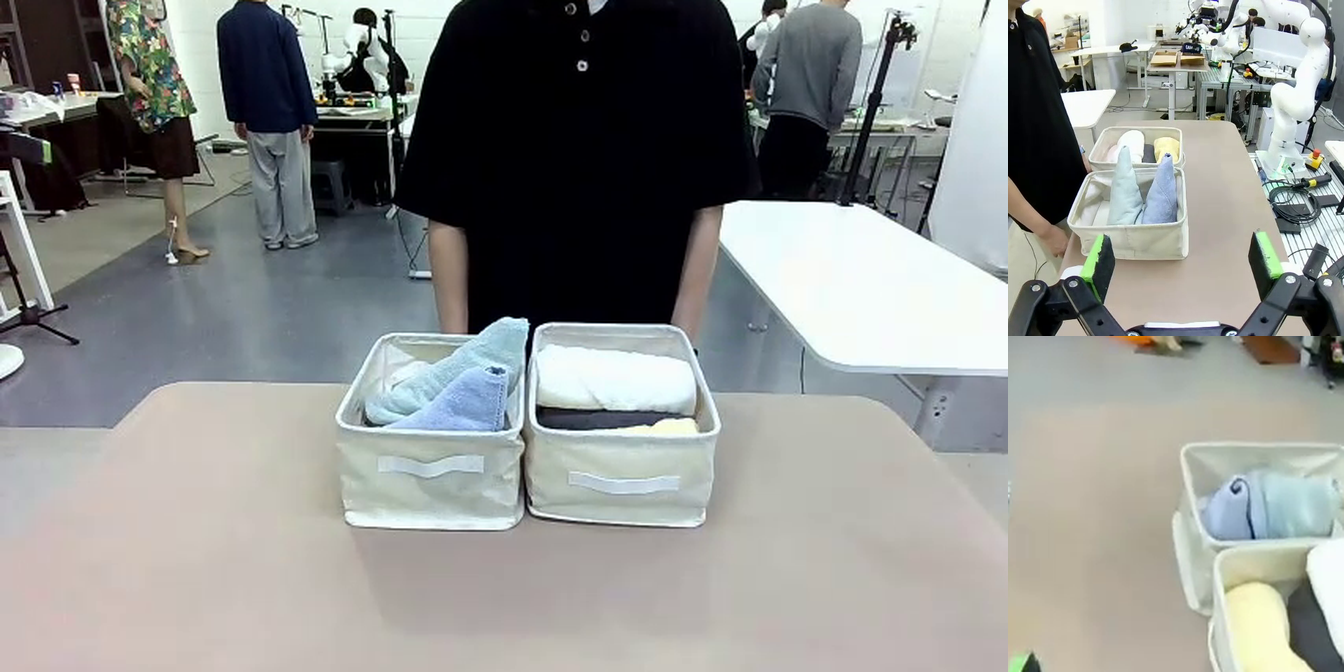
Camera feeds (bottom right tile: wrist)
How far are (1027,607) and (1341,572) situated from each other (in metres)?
0.423

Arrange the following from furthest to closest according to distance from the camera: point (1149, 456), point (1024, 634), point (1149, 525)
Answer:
point (1149, 456)
point (1149, 525)
point (1024, 634)

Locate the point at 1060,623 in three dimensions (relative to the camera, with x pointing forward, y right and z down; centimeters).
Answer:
(76.5, -15.7, 16.1)

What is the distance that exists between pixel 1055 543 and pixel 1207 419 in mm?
446

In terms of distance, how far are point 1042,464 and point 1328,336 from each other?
2.539 metres

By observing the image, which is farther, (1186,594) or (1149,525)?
(1149,525)

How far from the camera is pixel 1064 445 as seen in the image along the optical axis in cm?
109.6

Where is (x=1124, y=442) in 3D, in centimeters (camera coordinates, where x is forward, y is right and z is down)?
(110.5, -10.0, -11.7)

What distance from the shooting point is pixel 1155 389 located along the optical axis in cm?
306.2

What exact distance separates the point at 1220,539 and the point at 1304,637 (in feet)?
0.538

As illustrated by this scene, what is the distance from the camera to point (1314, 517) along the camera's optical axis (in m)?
0.721

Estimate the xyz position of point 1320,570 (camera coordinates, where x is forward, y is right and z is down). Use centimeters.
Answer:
(67.9, 17.3, 8.0)

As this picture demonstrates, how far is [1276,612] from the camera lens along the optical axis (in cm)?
68.2

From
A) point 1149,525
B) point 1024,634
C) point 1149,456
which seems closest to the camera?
point 1024,634

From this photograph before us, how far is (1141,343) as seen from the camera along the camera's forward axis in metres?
3.492

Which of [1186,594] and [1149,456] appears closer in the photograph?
[1186,594]

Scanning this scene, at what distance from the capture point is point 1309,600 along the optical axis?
2.312ft

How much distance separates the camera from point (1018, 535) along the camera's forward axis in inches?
35.39

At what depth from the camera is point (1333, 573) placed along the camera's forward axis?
2.184ft

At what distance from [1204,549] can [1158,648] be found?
0.144 meters

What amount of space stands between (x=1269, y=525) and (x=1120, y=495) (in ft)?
1.032

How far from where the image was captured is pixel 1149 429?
3.744ft
